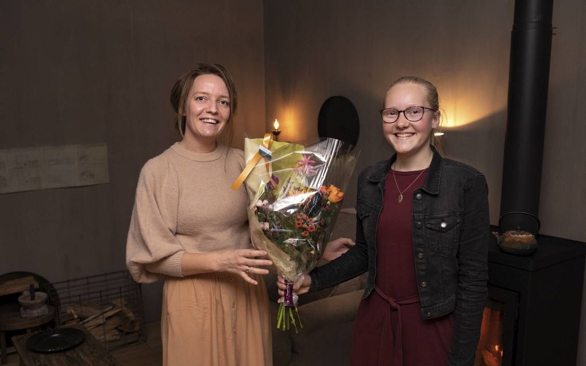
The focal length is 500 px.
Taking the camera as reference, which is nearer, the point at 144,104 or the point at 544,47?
the point at 544,47

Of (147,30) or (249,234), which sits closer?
(249,234)

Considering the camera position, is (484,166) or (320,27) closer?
(484,166)

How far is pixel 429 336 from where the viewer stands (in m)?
1.51

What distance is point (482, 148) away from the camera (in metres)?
2.90

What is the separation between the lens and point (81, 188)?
4.24 m

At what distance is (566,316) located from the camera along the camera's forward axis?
7.66 ft

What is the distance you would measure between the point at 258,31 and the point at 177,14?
850 mm

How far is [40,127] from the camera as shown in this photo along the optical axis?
4020 mm

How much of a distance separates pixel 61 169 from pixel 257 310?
2.95 metres

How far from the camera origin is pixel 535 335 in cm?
217

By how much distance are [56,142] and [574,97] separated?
3695mm

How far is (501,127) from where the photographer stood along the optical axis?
110 inches

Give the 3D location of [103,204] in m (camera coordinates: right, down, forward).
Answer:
(-1.65, 0.18, 4.34)

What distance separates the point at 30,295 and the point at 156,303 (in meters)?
1.30

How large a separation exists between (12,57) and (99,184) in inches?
46.8

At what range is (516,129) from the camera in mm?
2336

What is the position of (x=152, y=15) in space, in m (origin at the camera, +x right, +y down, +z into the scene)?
(-1.24, -1.48, 4.43)

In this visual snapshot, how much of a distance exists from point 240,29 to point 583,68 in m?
3.31

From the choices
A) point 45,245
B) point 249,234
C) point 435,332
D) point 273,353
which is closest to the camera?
point 435,332

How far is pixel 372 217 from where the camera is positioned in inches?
62.6

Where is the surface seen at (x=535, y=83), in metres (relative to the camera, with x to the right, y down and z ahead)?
(1.10, -0.46, 2.28)

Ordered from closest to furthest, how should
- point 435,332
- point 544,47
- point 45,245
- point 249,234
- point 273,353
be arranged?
point 435,332
point 249,234
point 544,47
point 273,353
point 45,245
